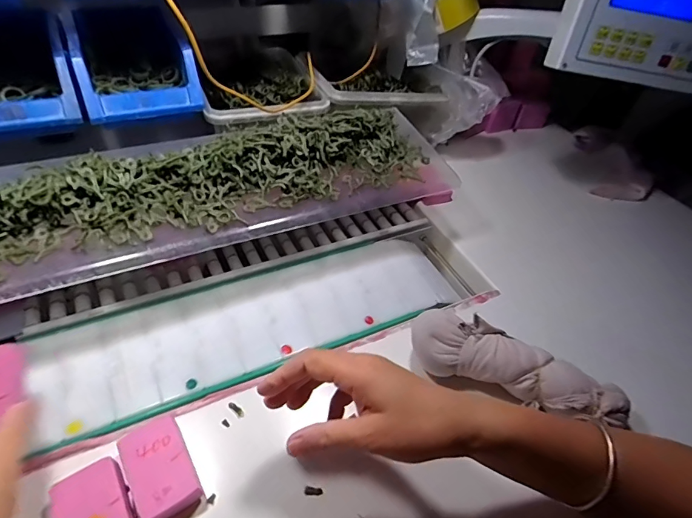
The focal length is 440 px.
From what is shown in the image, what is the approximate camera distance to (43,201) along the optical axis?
372 mm

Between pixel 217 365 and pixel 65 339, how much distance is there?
148mm

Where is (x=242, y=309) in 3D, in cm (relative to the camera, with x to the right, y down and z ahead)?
(-10.9, 5.4, 46.3)

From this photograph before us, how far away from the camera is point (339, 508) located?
13.80 inches

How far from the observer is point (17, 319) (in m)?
0.43

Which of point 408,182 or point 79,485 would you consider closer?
point 79,485

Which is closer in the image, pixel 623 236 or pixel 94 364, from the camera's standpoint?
pixel 94 364

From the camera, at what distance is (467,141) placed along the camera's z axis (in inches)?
30.45

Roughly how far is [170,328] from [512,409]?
323 millimetres

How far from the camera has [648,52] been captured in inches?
20.00

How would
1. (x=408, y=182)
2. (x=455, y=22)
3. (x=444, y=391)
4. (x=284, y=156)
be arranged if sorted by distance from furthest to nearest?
(x=455, y=22), (x=408, y=182), (x=284, y=156), (x=444, y=391)

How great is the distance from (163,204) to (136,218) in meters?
0.03

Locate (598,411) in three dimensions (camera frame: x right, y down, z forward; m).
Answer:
(0.229, 0.139, 0.396)

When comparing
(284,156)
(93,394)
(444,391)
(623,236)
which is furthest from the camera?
(623,236)

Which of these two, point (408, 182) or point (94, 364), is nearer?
point (94, 364)

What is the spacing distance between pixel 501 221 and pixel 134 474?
2.383ft

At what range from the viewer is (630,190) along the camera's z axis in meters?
0.72

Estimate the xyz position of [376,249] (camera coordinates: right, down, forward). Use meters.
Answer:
(0.038, -0.012, 0.548)

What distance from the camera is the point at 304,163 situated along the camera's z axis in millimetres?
464

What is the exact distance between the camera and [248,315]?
459 millimetres

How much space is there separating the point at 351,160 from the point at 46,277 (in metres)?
0.32

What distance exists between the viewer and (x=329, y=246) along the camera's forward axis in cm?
55.3

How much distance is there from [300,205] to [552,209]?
0.54 m
